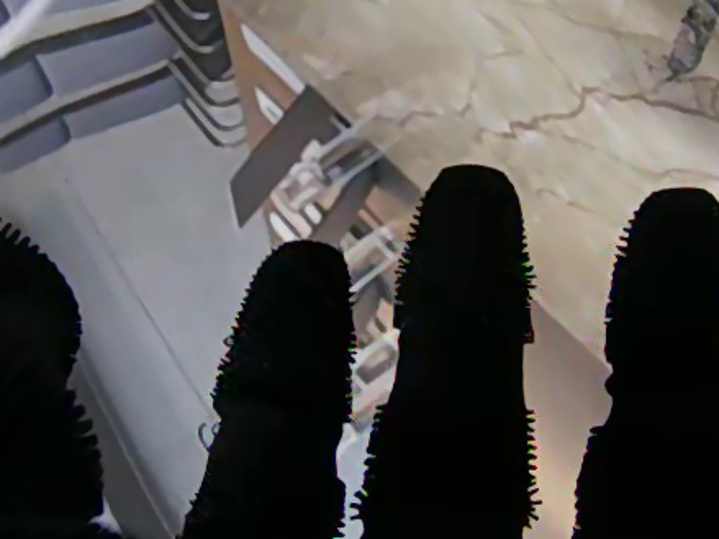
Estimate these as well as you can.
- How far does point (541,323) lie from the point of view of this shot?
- 22.7 in.
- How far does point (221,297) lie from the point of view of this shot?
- 27.8 in.
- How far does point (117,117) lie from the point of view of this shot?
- 34.6 in.
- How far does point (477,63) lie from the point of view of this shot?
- 13.9 in.
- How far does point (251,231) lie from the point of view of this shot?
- 28.8 in.
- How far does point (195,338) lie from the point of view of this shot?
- 27.2 in.
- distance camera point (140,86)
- 35.2 in.
